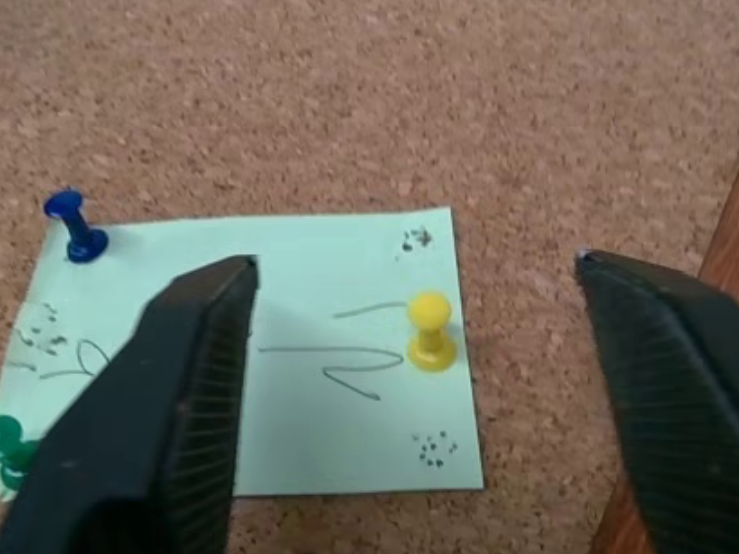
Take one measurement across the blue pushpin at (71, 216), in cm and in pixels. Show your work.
Actual size ≈ 1.4 cm
Endpoints: (59, 192), (94, 259)
Apparent size = √((94 − 59)² + (259 − 192)²) = 76 px
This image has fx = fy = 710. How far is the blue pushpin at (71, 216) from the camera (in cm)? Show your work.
Distance from the camera = focal length × actual size ÷ apparent size = 710 × 1.4 ÷ 76 = 13.1 cm
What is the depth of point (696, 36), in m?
0.161
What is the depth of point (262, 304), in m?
0.122
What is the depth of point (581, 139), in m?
0.143
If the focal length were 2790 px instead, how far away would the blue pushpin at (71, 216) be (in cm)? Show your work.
Distance from the camera = focal length × actual size ÷ apparent size = 2790 × 1.4 ÷ 76 = 51.4 cm
